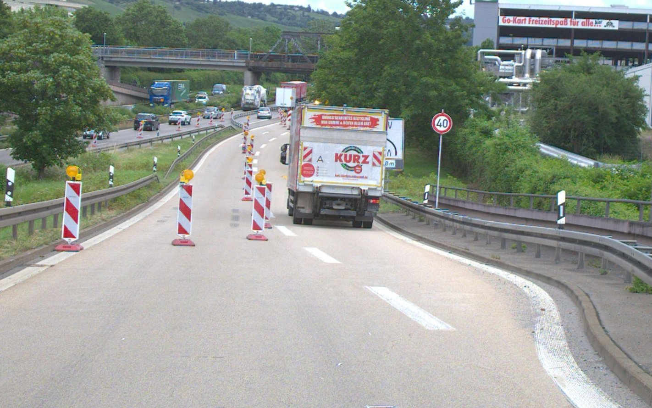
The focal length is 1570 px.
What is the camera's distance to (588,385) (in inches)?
474

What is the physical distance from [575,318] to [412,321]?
210 cm

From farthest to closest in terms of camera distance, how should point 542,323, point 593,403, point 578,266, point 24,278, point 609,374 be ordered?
point 578,266 > point 24,278 > point 542,323 > point 609,374 > point 593,403

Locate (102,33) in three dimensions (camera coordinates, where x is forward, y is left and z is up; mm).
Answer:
(69083, 9826, 7407)

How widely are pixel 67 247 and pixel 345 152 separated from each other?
17336mm

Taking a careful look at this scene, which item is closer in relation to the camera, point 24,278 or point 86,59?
point 24,278

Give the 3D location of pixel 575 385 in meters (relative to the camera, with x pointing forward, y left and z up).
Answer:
(11.97, -1.90, -1.38)

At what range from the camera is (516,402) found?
11.0 metres

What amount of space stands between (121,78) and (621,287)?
50.6m

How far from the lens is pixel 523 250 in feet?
105

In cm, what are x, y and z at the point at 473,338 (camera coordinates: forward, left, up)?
(1520, -143, -129)

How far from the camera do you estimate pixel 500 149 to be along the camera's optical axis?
7651cm

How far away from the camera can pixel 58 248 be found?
89.1 ft

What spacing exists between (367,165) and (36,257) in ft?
69.6

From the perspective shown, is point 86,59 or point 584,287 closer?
point 584,287

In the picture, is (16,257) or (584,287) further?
(16,257)

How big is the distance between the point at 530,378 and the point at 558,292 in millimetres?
9532

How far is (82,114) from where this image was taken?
70130mm

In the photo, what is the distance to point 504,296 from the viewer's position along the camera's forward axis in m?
20.6

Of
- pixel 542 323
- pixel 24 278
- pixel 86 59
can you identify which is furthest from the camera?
pixel 86 59

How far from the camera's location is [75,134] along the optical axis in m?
70.6

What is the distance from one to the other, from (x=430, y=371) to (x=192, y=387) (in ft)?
7.19

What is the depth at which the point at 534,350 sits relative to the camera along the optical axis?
1436 centimetres
